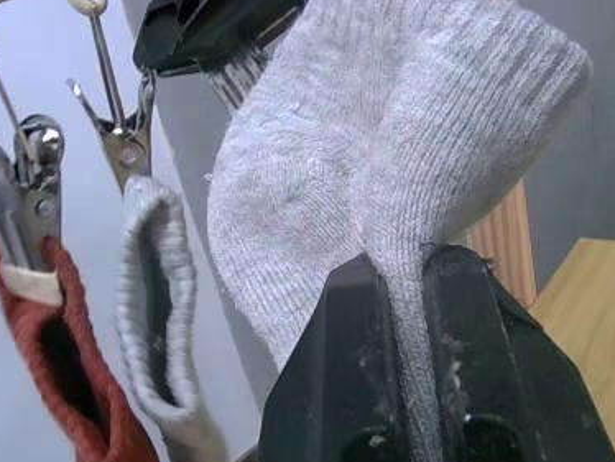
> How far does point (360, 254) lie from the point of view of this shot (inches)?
approximately 4.1 inches
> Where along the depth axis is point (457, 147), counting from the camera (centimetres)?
approximately 9.5 centimetres
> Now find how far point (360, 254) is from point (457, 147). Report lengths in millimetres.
approximately 23 millimetres
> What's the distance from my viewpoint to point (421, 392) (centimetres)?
approximately 8.2 centimetres
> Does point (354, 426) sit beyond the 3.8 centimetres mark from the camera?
yes
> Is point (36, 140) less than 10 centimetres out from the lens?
no
